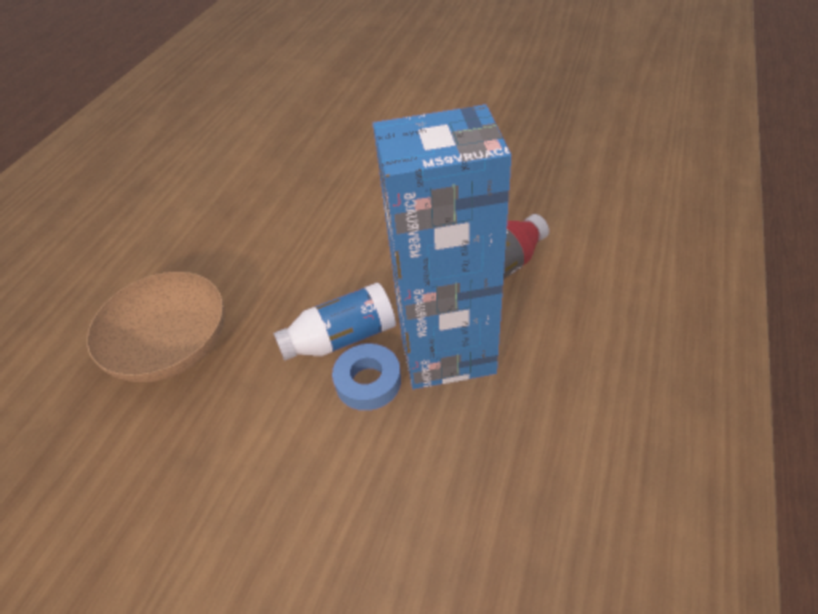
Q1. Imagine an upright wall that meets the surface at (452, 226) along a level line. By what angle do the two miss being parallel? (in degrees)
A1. 0 degrees

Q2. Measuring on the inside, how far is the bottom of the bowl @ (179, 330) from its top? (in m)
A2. 0.036 metres

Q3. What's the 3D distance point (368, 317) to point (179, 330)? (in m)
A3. 0.215 metres

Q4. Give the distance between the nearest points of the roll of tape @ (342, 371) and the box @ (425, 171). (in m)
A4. 0.009 metres

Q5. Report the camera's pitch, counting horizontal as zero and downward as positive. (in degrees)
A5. 49 degrees

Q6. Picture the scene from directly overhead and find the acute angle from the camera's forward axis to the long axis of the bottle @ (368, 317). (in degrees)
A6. 70 degrees

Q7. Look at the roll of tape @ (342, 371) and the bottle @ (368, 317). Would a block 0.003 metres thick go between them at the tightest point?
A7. Yep

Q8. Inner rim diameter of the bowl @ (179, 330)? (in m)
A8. 0.135 metres

